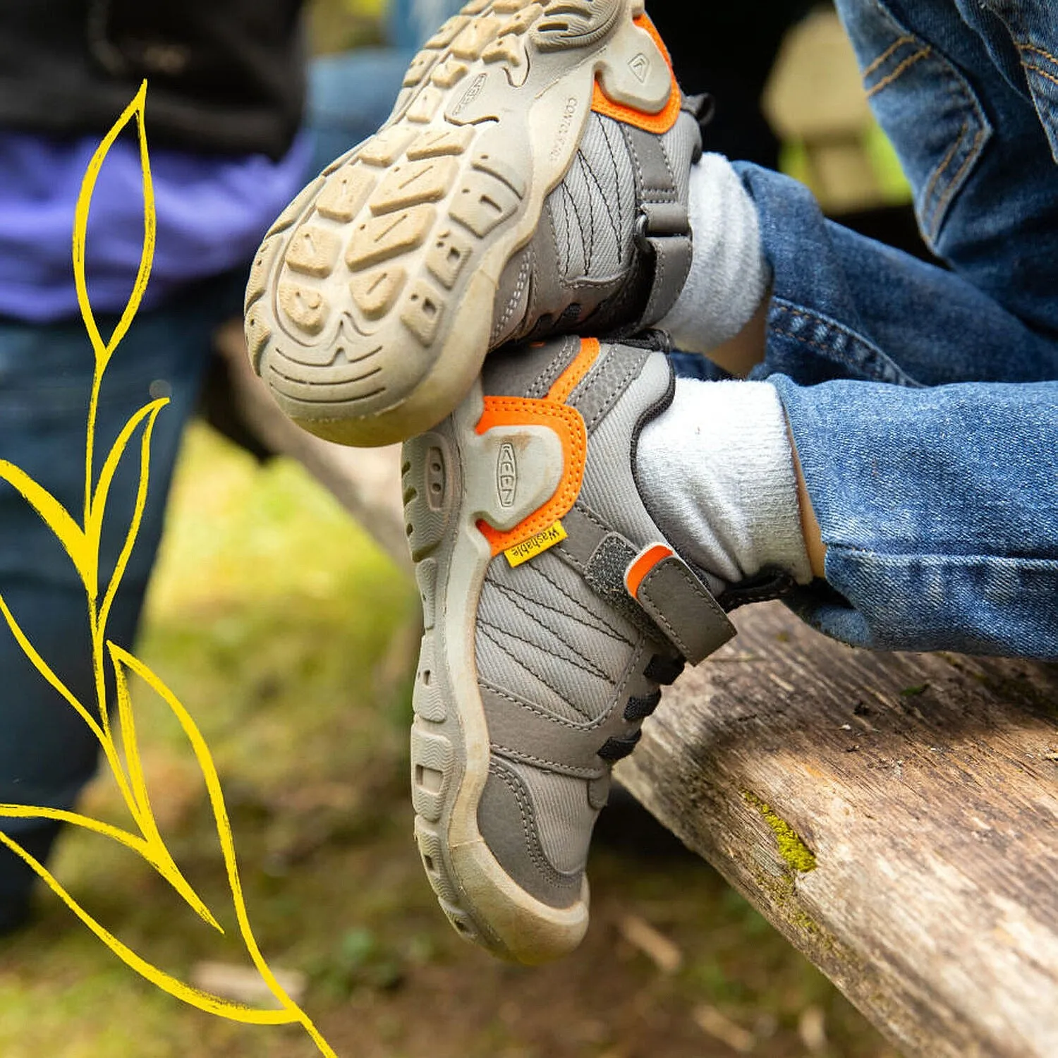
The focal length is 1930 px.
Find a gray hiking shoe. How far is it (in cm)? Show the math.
Position in the image: (539, 628)
Opposite edges: (505, 954), (568, 341)
Span in the image = sqrt((568 - 505)^2 + (954 - 341)^2) = 616 px
Real span: about 18.3 cm
Distance = focal length * real span / span in the image = 1930 * 18.3 / 616 = 57.3 cm
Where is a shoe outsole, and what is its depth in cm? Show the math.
Position in the image: (460, 710)
Opposite edges: (427, 435), (494, 951)
Span in the image = sqrt((494 - 427)^2 + (951 - 435)^2) = 520 px
Real span: about 15.4 cm
Distance = focal length * real span / span in the image = 1930 * 15.4 / 520 = 57.2 cm
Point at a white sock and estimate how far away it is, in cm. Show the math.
Position in the image: (725, 480)
Opposite edges: (687, 379), (759, 571)
Span in the image = sqrt((759 - 687)^2 + (571 - 379)^2) = 205 px
Real span: about 6.1 cm
Distance = focal length * real span / span in the image = 1930 * 6.1 / 205 = 57.4 cm
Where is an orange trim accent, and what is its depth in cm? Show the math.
Position in the image: (567, 437)
Opposite edges: (516, 545), (582, 338)
Span in the image = sqrt((582 - 516)^2 + (545 - 338)^2) = 217 px
Real span: about 6.4 cm
Distance = focal length * real span / span in the image = 1930 * 6.4 / 217 = 56.9 cm
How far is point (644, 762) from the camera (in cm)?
62.2
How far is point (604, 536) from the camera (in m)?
0.573
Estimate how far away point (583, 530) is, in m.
0.573
